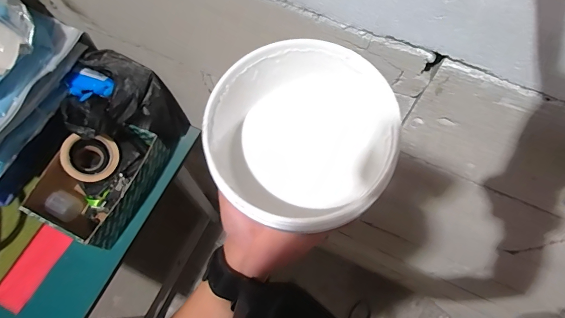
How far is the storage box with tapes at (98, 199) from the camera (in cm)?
72.9
